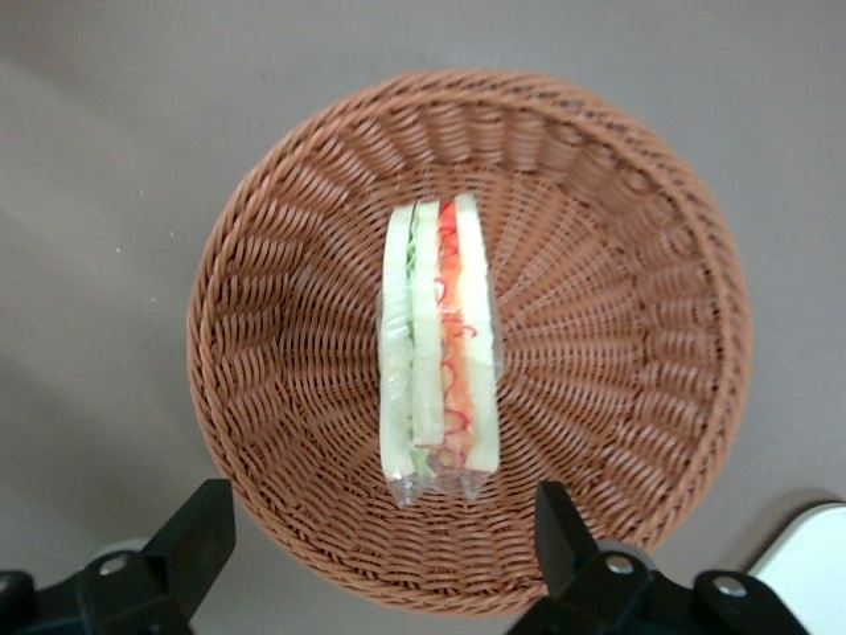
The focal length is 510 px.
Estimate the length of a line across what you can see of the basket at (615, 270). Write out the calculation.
Physical size: about 28.9 cm
Edges: (215, 459), (719, 217)
Size in pixels = sqrt((719 - 215)^2 + (459 - 217)^2) = 559 px
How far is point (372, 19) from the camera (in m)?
0.29
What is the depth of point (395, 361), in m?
0.21
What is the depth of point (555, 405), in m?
0.31
